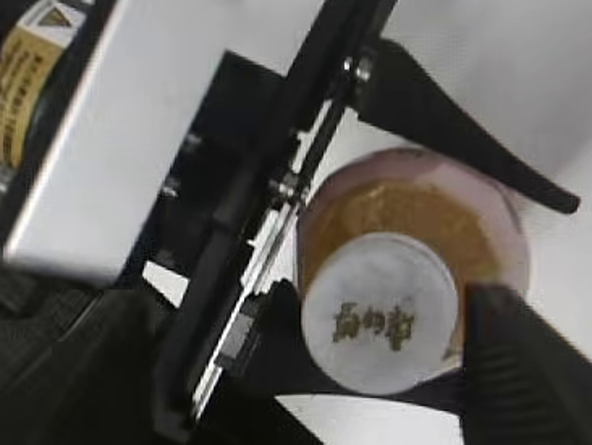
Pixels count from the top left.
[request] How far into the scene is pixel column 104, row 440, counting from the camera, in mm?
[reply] 99 mm.
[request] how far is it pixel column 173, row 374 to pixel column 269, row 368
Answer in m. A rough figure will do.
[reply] 0.03 m.
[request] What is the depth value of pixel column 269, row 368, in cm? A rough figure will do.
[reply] 22 cm.
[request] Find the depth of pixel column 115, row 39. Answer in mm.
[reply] 143 mm.
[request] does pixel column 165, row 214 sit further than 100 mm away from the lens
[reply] Yes.
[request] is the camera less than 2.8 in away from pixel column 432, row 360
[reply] No.
